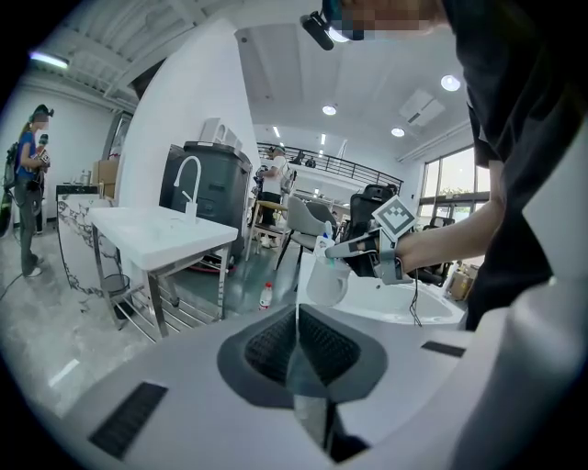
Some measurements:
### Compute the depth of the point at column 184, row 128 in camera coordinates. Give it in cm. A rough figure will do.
133

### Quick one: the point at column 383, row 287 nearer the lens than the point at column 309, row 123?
yep

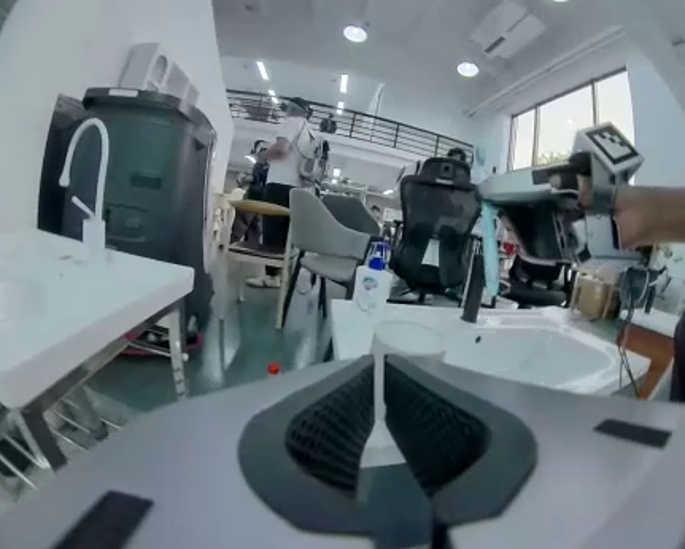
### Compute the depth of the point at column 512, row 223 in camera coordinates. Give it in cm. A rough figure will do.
23

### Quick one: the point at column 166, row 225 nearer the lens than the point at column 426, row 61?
yep

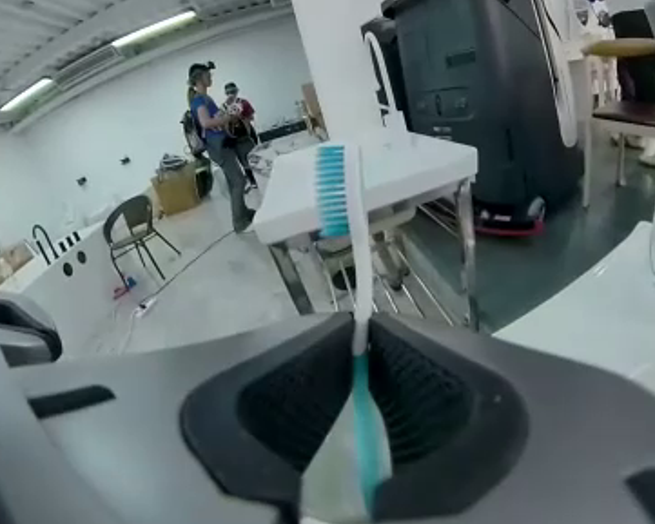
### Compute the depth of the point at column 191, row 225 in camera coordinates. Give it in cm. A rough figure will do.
325

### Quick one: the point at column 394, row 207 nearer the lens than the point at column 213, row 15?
yep

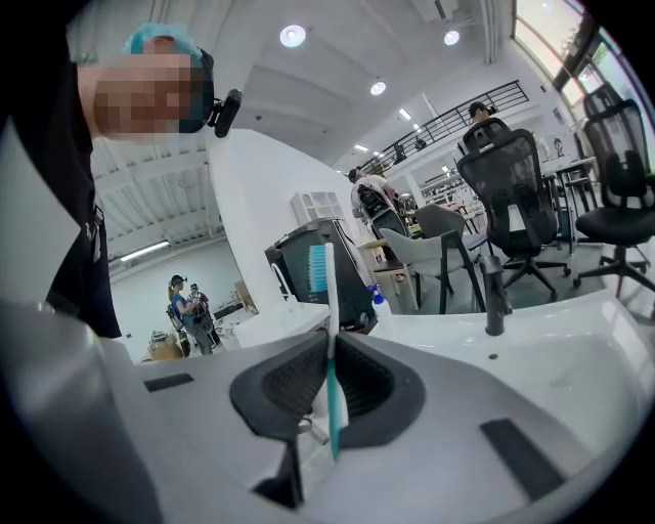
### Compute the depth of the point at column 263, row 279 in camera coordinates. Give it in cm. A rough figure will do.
140

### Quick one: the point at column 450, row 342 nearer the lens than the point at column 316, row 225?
yep

